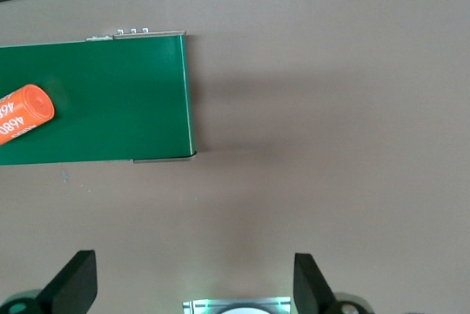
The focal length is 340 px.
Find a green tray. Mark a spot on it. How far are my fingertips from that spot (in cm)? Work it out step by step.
Where the fingertips would meet: at (198, 261), depth: about 16.4 cm
Green tray: at (118, 91), depth: about 40.5 cm
Forward = object depth - fingertip depth = 40.5 - 16.4 = 24.1 cm
Right of the fingertips: about -11.2 cm
Down from the fingertips: about -11.7 cm
Distance = sqrt(forward^2 + right^2 + down^2) = sqrt(24.1^2 + (-11.2)^2 + (-11.7)^2) = 29.0 cm
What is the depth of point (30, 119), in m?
0.40
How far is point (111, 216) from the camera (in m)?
0.55
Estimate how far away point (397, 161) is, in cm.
51.0
